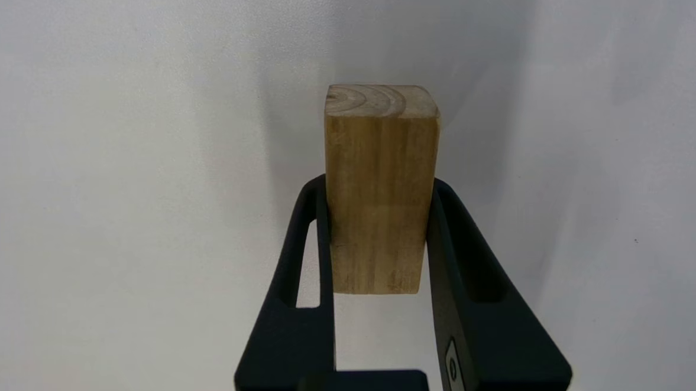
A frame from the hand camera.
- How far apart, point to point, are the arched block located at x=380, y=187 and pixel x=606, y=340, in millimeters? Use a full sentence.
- The segment joining the arched block located at x=380, y=187 and pixel x=606, y=340 has a length of 160 mm.
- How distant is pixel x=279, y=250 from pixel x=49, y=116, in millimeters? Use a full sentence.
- Measured in 3D, the distance from pixel x=49, y=116 to pixel x=279, y=250 is 94 mm.
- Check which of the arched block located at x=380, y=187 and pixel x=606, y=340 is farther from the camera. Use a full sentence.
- Out of the arched block located at x=380, y=187 and pixel x=606, y=340, the one further from the camera is pixel x=606, y=340.
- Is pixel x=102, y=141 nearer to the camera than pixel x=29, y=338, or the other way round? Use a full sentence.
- Weighing pixel x=29, y=338 against pixel x=102, y=141 for camera distance, the nearer is pixel x=102, y=141.
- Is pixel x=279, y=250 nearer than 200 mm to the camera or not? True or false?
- true
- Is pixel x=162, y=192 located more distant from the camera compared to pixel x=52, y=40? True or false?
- true
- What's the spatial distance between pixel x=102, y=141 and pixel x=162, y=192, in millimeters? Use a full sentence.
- A string stretched from pixel x=102, y=141 to pixel x=162, y=192 would measure 26 mm.
